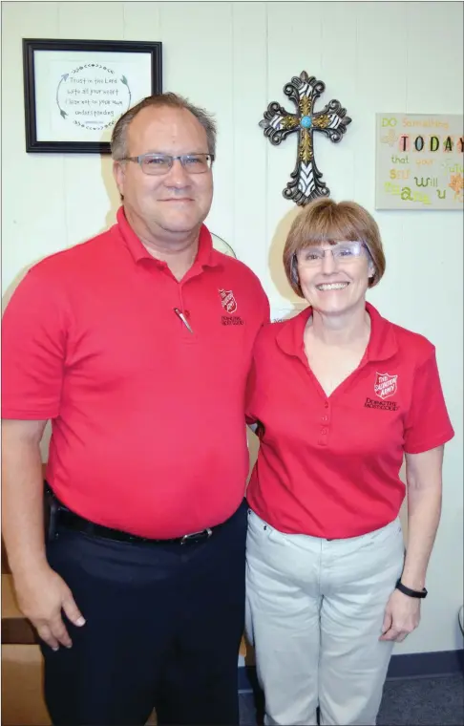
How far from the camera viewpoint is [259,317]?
1.37 meters

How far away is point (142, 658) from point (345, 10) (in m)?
1.85

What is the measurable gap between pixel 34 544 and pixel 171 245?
2.17 feet

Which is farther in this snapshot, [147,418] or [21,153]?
[21,153]

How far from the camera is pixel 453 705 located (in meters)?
1.92

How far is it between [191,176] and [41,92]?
79 centimetres

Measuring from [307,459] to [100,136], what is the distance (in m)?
1.15

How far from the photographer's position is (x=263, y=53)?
1.77 metres

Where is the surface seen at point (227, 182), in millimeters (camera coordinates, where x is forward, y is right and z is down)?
(1824, -13, -558)

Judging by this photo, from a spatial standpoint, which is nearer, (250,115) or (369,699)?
(369,699)

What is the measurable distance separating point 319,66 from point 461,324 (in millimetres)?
942

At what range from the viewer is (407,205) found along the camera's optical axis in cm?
188

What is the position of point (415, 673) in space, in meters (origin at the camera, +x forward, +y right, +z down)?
(2.06, 0.64, 1.09)

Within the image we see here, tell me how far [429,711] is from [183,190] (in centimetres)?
179

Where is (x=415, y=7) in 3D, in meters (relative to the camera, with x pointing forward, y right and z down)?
(1.82, 0.57, -1.10)

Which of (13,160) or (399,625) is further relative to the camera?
(13,160)

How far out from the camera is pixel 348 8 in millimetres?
1793

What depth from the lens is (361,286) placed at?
1230 millimetres

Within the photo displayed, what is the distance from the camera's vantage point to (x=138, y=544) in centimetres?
118

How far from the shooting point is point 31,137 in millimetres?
1699

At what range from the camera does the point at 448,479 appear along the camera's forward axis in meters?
2.02
